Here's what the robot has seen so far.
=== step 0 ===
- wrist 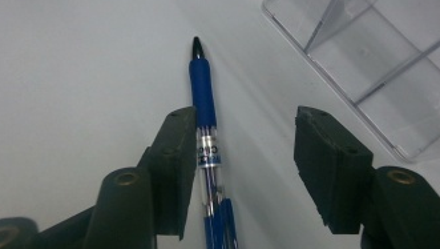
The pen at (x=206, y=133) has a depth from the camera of 15.3 centimetres.
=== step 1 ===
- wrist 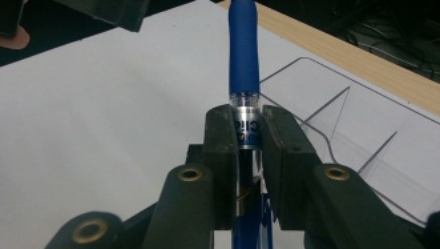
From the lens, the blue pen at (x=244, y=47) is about 8.9 centimetres away.
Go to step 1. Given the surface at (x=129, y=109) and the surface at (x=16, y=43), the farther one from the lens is the surface at (x=129, y=109).
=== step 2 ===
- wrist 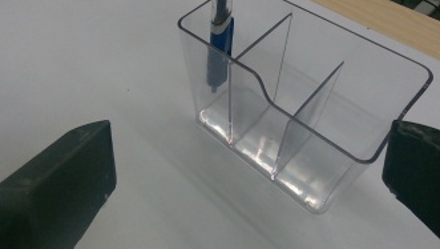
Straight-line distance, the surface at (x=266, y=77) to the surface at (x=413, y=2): 158.9 centimetres.
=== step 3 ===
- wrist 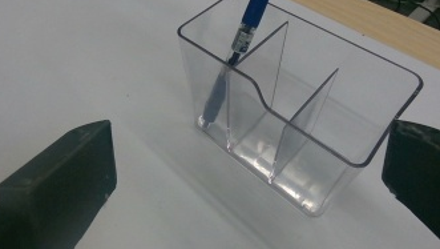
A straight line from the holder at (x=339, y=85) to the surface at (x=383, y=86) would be 2.9 centimetres long.
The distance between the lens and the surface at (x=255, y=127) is 17.5 centimetres.
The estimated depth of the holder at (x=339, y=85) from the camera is 18.6 centimetres.
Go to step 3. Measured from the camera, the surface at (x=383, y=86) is 16.2 centimetres away.
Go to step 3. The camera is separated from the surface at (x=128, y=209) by 21.6 centimetres.
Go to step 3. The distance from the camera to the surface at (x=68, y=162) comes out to 6.7 centimetres.
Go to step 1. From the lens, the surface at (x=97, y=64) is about 40.1 centimetres away.
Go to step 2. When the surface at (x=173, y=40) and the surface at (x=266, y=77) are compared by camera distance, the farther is the surface at (x=173, y=40).
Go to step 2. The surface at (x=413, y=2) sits 137.5 centimetres from the camera.
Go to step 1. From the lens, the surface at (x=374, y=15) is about 186.5 centimetres away.
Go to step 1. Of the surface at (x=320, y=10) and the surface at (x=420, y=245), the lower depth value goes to the surface at (x=420, y=245).
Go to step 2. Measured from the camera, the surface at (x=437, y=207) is 7.1 centimetres away.
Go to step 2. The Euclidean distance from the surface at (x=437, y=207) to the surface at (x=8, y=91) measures 33.1 centimetres.
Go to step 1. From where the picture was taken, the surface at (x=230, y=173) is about 7.3 centimetres away.
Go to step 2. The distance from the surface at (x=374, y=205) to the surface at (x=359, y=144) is 4.5 centimetres.
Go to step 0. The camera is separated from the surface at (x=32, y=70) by 16.6 centimetres.
